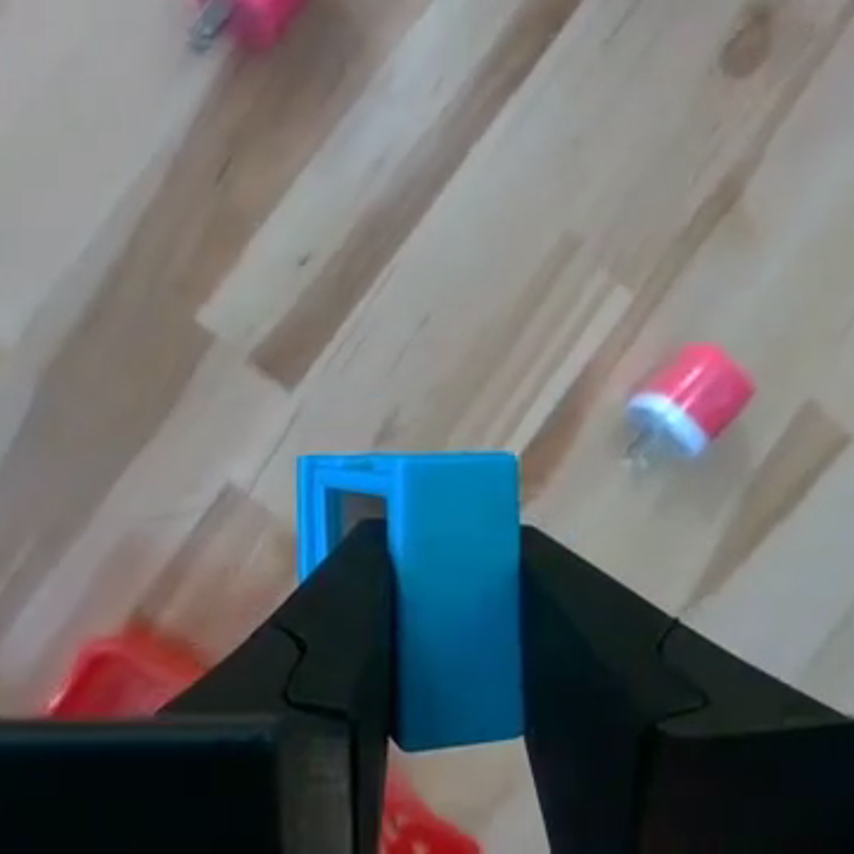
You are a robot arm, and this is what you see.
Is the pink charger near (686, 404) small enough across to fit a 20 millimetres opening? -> No.
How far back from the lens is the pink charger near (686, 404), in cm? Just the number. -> 29.0
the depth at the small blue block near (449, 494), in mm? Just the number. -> 90
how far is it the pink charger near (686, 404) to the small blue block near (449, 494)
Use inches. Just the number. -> 9.0
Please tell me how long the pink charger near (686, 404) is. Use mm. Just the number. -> 56
